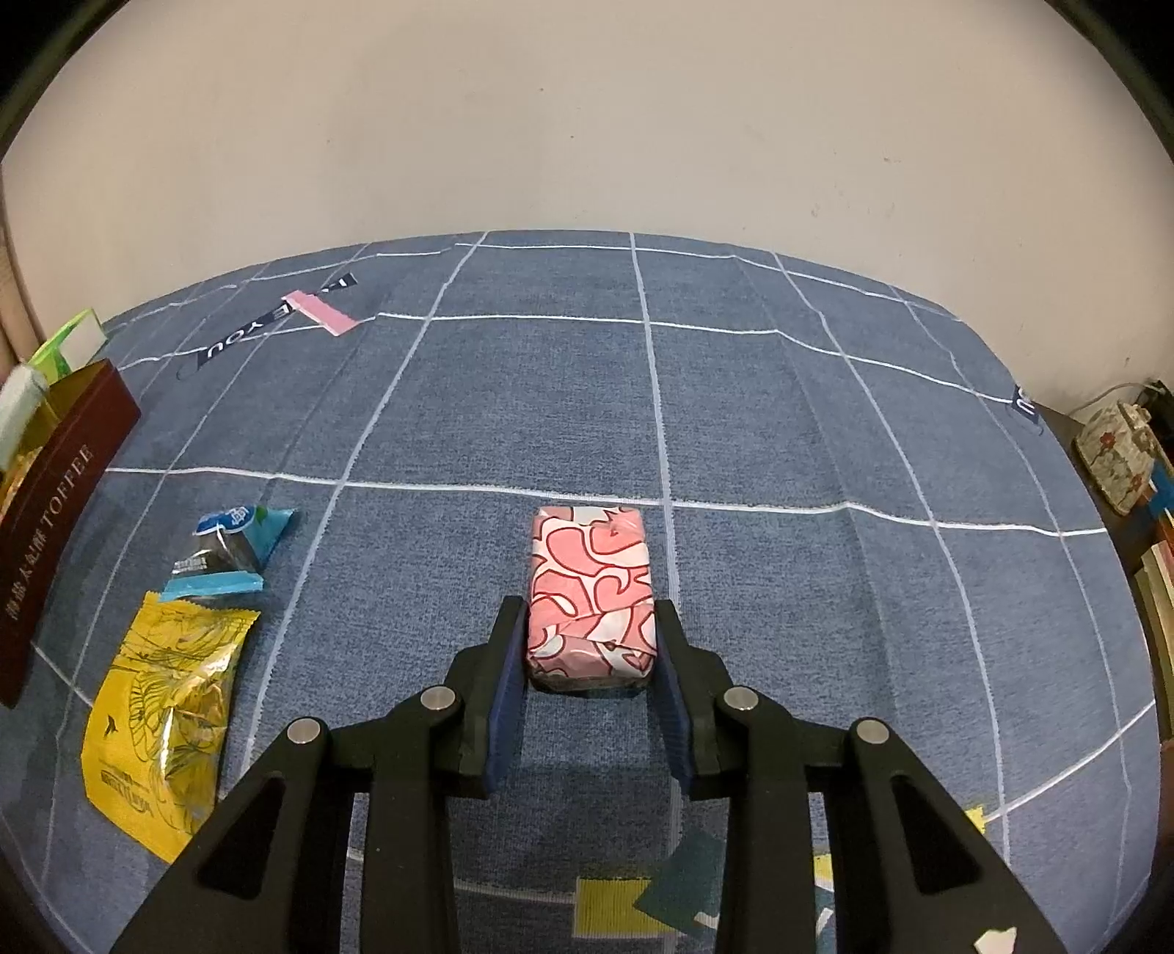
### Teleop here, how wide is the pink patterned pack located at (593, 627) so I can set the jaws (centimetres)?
3.0cm

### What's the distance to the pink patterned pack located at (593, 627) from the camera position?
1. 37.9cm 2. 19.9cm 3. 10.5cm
3

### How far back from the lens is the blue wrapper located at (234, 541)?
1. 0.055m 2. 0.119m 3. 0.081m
2

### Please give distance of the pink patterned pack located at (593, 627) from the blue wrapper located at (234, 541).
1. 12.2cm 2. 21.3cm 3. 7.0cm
1

